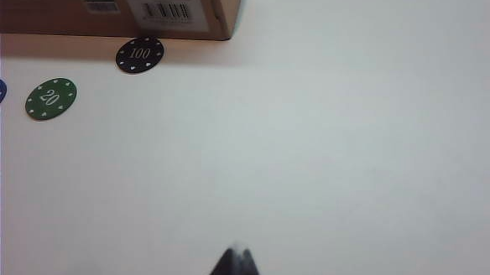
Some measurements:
With 12 o'clock as straight ahead, which is closer to the direction of the black chip seen at column 140, row 53 for a viewer at the camera looking where it looks: 3 o'clock or 9 o'clock? -> 9 o'clock.
Suppose I mirror this picture across its horizontal axis. Would the black chip seen at column 140, row 53 then appear on the left or right? -> Left.
